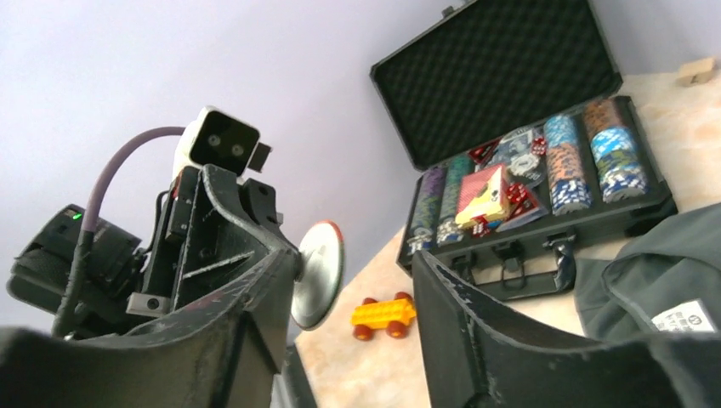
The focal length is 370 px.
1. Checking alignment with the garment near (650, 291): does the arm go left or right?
right
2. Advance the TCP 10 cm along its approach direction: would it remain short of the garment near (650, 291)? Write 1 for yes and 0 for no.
0
